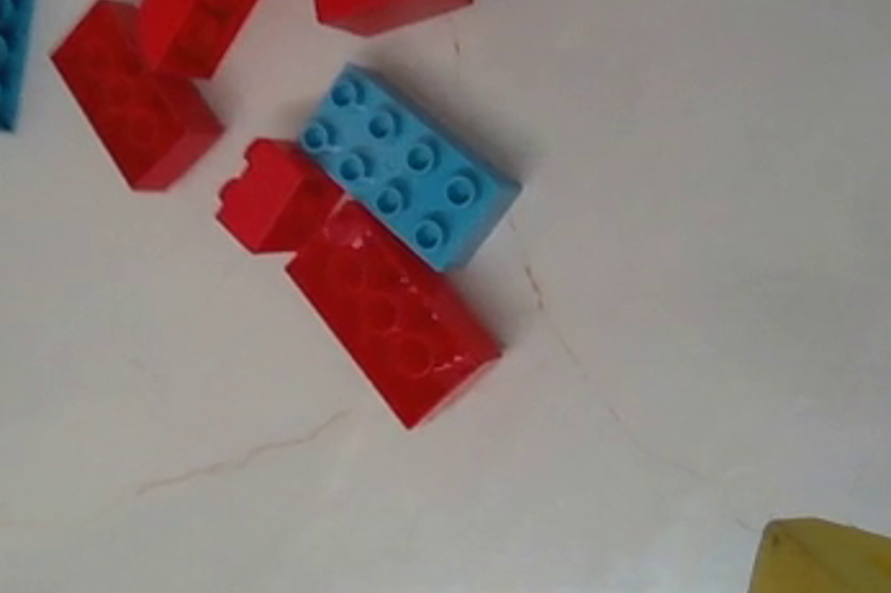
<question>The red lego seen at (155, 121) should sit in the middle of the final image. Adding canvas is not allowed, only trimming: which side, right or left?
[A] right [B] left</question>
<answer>A</answer>
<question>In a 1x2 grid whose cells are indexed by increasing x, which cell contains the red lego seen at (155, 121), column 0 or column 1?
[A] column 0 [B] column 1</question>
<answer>A</answer>
